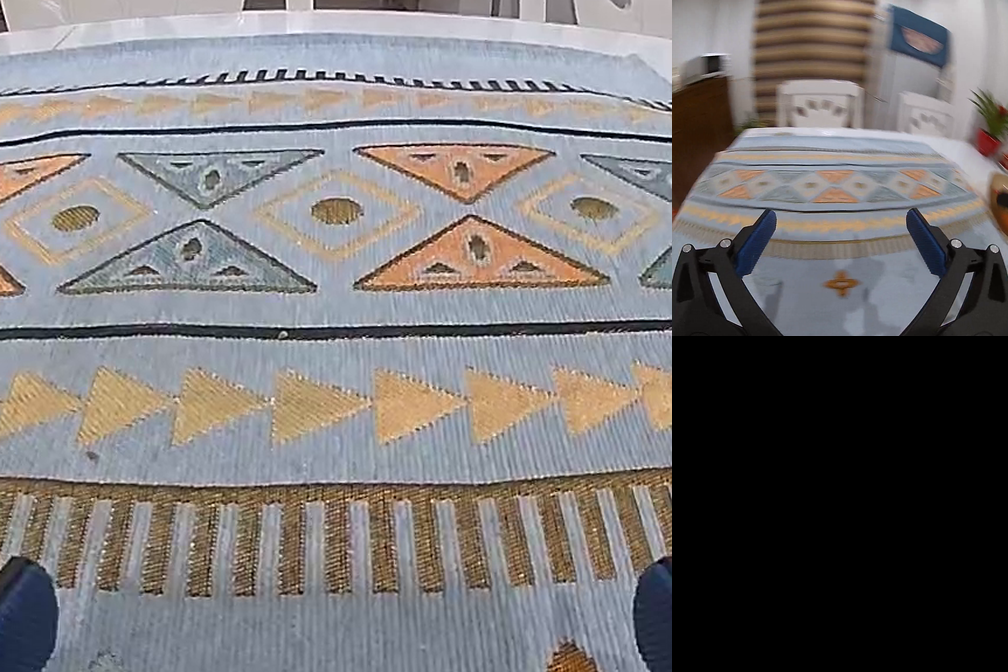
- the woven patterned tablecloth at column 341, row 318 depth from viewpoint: 22.2 cm
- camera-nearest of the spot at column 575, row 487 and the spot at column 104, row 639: the spot at column 104, row 639
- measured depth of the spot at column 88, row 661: 13.7 cm
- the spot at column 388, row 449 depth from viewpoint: 18.4 cm
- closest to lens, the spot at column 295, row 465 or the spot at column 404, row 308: the spot at column 295, row 465
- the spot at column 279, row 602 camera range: 15.0 cm
